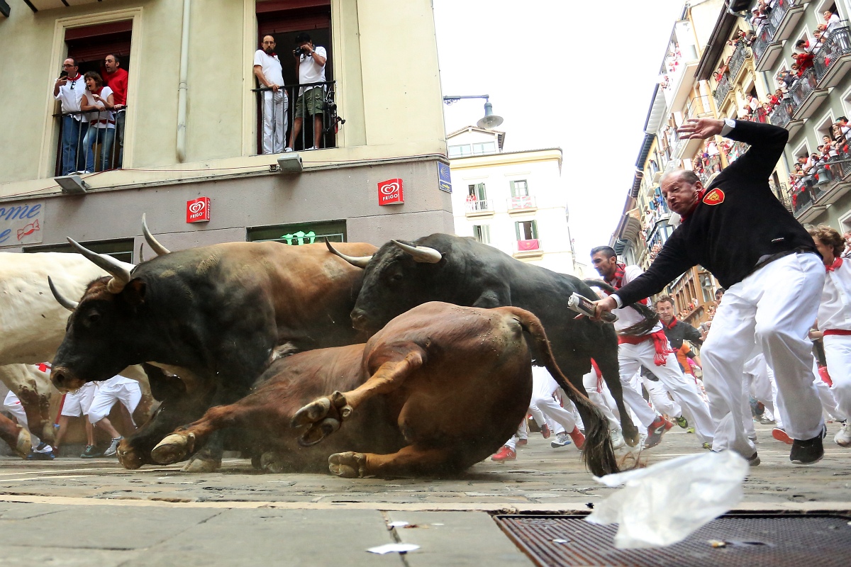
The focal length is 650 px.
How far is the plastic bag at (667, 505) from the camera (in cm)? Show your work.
Opposite edges: (585, 519), (744, 479)
Actual size ≈ 32.6 cm
Size in the image = √((744 − 585)² + (519 − 479)²) = 164 px
Distance = focal length × actual size ÷ size in the image = 650 × 32.6 ÷ 164 = 129.2 cm
